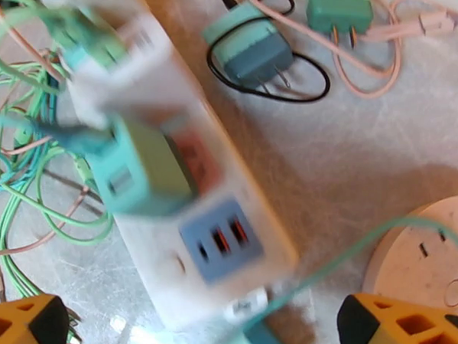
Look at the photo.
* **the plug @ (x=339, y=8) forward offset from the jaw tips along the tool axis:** 0.127 meters.
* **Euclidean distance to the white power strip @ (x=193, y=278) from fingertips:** 0.031 meters.
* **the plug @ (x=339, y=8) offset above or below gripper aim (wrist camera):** 0.082 meters up.
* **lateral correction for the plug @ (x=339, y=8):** 0.080 meters to the right.
